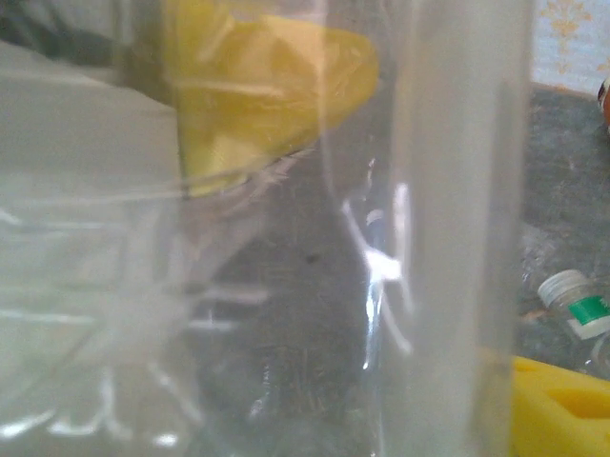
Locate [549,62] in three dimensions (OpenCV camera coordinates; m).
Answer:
(0.318, -0.215, 0.487)

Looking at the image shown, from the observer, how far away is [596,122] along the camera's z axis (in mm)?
442

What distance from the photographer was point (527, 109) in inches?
19.70

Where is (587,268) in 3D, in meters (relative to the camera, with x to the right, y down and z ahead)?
(0.272, 0.042, 0.359)

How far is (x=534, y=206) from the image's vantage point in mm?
420

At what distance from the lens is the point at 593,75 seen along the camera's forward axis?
1.487 ft

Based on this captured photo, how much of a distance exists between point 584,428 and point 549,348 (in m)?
0.341

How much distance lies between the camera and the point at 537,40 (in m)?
0.478

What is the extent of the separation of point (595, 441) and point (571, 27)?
1.750ft

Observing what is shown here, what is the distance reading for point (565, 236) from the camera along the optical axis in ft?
1.263

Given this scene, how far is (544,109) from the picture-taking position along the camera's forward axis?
48.7cm

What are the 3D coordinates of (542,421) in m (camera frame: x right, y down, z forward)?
(0.040, 0.034, 0.063)

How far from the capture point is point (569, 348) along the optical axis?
0.330 m

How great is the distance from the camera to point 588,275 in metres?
0.356

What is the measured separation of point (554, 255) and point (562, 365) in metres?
0.112

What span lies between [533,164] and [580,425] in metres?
0.467
